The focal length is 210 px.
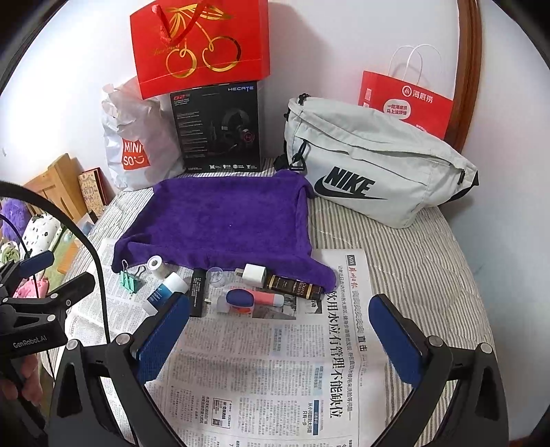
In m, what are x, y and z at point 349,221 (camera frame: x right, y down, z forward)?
(0.137, -0.024, 0.401)

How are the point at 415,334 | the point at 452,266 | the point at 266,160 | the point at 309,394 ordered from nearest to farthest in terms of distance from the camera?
the point at 415,334 < the point at 309,394 < the point at 452,266 < the point at 266,160

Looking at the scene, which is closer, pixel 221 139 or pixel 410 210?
pixel 410 210

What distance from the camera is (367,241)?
0.36 meters

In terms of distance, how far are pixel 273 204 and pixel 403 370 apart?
1.260ft

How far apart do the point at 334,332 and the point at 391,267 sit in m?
0.16

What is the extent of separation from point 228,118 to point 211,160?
0.13 m

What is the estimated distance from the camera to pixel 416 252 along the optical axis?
0.34 metres

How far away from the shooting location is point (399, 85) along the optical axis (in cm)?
31.9

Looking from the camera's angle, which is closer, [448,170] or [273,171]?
[448,170]

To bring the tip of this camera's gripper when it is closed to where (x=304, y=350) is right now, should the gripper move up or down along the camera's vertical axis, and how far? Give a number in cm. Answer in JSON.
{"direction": "down", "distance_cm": 10.8}

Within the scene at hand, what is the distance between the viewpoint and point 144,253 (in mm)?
314

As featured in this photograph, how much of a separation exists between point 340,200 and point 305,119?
0.17 metres

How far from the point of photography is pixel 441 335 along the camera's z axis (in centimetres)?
22.5

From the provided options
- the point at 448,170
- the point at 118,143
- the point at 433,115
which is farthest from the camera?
the point at 118,143

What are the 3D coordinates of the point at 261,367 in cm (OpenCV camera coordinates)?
(-2.2, 15.9, 21.5)

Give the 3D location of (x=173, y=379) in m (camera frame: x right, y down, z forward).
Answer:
(-0.136, 0.185, 0.195)

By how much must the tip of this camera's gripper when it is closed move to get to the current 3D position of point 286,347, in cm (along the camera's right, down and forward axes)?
(0.7, 10.6, 10.7)

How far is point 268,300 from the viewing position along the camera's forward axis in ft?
0.91

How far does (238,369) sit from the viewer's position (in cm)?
21.4

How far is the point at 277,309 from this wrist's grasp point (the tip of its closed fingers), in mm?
164

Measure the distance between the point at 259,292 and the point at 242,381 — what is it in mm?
124

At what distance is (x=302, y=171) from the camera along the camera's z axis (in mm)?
407

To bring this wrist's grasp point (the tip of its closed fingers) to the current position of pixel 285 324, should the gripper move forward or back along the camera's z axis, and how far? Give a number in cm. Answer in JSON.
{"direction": "forward", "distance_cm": 13.4}

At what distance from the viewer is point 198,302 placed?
0.27 m

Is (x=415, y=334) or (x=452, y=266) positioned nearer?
(x=415, y=334)

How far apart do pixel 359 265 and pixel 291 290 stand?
11.7 centimetres
